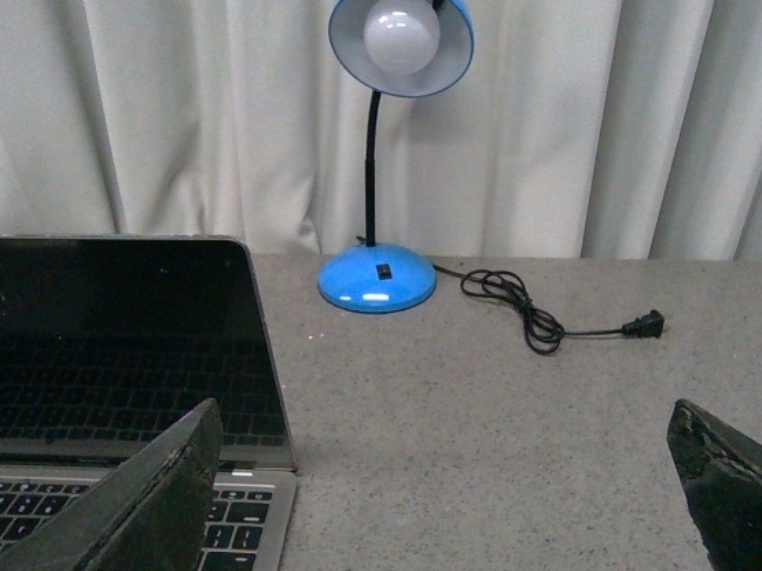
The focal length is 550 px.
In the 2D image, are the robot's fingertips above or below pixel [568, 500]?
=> Above
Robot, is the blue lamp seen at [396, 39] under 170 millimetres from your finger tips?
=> No
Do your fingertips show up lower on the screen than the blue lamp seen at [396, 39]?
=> Yes
